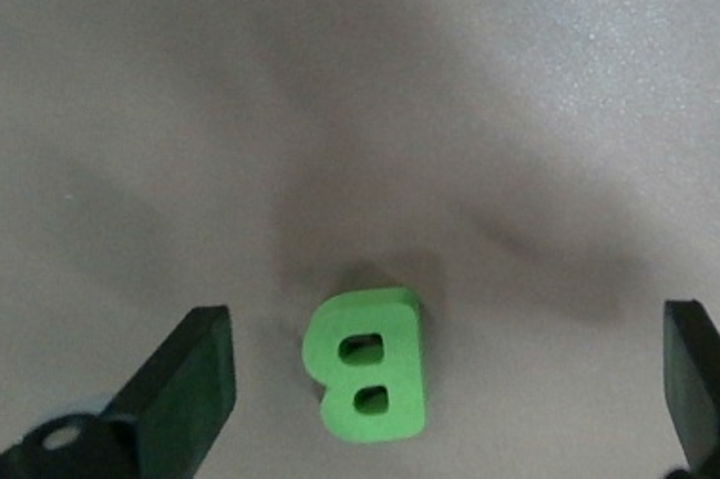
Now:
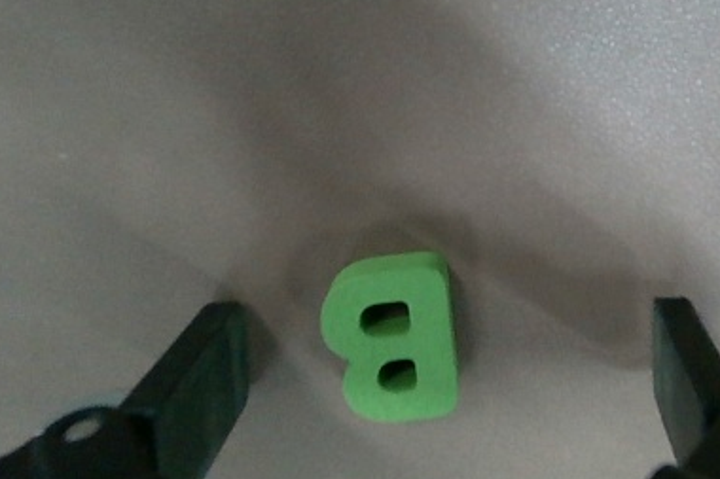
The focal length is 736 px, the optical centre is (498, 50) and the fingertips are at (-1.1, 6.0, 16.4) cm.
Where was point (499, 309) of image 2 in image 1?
[468, 336]
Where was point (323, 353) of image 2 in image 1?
[303, 377]
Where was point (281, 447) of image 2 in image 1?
[261, 464]
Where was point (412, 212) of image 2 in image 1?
[386, 250]
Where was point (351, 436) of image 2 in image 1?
[327, 455]
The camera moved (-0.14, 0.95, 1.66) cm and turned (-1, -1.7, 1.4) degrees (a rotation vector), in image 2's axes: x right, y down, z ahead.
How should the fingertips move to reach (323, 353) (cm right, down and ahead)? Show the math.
Match in image 1: (303, 377)
Lens distortion: small
Without the rotation = (303, 377) rotated by (1, 1.7, -1.4) degrees = (335, 364)
Parallax in x = 335 - 323 = 12 px
Pixels from centre = 335 - 498 = -163 px
Depth = (focal length · move right - pixels from centre · move ahead) / parallax = (736 · (-0.14) - (-163) · 1.66) / 12 = (-103.04 - (-270.58)) / 12 = 167.54 / 12 = 14.0 cm
Right of the camera = (x - centre x) · depth / focal length = (323 - 498) · 14.0 / 736 = -3.3 cm
Down from the camera = (y - centre y) · depth / focal length = (353 - 50) · 14.0 / 736 = 5.8 cm
From the fingertips = (right, down, depth) - fingertips = (-3.3, 5.8, 14.0) - (-1.1, 6.0, 16.4) = (-2.2, -0.2, -2.4) cm
Would the fingertips close on that exact spot? maybe
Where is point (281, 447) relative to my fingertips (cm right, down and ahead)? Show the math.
Match in image 1: (261, 464)
Lens distortion: small, but the shift is too small to rely on once the turn is undone
Depth by eye ≈ 14.7 cm
Right of the camera = (x - centre x) · depth / focal length = (281 - 498) · 14.7 / 736 = -4.3 cm
Down from the camera = (y - centre y) · depth / focal length = (447 - 50) · 14.7 / 736 = 7.9 cm
From the fingertips = (right, down, depth) - fingertips = (-4.3, 7.9, 14.7) - (-1.1, 6.0, 16.4) = (-3.2, 1.9, -1.7) cm
Would the fingertips close on that exact spot? no
